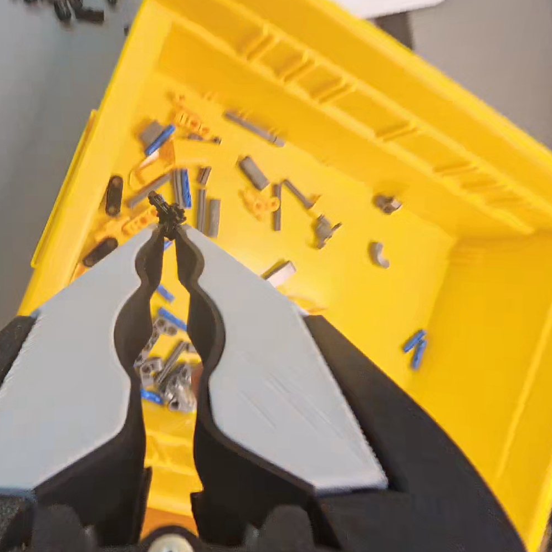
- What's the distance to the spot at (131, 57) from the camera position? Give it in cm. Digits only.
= 20.0
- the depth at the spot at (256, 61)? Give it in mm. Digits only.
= 229
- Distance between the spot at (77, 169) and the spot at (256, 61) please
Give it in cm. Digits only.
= 10.7
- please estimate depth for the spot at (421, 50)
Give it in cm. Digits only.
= 35.4
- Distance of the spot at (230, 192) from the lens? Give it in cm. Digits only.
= 28.1
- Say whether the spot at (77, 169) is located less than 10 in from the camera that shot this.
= Yes.
